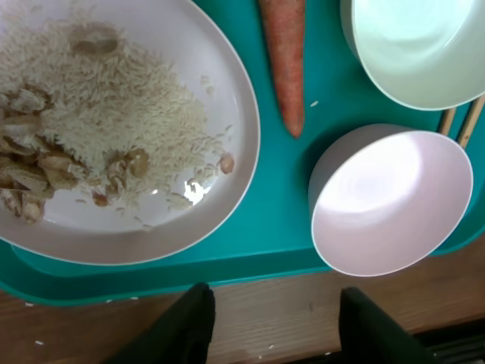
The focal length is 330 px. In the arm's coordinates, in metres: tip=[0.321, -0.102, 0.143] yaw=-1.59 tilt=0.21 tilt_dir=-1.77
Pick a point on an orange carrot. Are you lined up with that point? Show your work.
Orange carrot: at (278, 18)
Going straight down, the gripper lands at: (232, 133)
Offset right in the picture ~ 0.027 m
Offset up in the picture ~ 0.070 m
Picture right, in the arm's axes = (cos(yaw), sin(yaw)) = (cos(-1.59), sin(-1.59)) = (-0.019, -1.000)
Picture up, in the arm's axes = (-sin(yaw), cos(yaw)) = (1.000, -0.019)
Move = offset right * picture right + offset up * picture up = 0.027 * (-0.019, -1.000) + 0.070 * (1.000, -0.019) = (0.069, -0.028) m
New position = tip + move = (0.321, -0.102) + (0.069, -0.028) = (0.390, -0.130) m
Distance to move = sqrt(0.069**2 + (-0.028)**2) = 0.074 m
Lined up (within 0.02 m)? 0.074 >= 0.02, so no
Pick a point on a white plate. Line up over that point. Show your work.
White plate: at (85, 234)
Going straight down, the gripper lands at: (232, 133)
Offset right in the picture ~ -0.108 m
Offset up in the picture ~ -0.067 m
Picture right, in the arm's axes = (cos(yaw), sin(yaw)) = (cos(-1.59), sin(-1.59)) = (-0.019, -1.000)
Picture up, in the arm's axes = (-sin(yaw), cos(yaw)) = (1.000, -0.019)
Move = offset right * picture right + offset up * picture up = -0.108 * (-0.019, -1.000) + (-0.067) * (1.000, -0.019) = (-0.065, 0.109) m
New position = tip + move = (0.321, -0.102) + (-0.065, 0.109) = (0.256, 0.007) m
Distance to move = sqrt((-0.065)**2 + 0.109**2) = 0.127 m
Lined up before moving (within 0.02 m)? 0.127 >= 0.02, so no
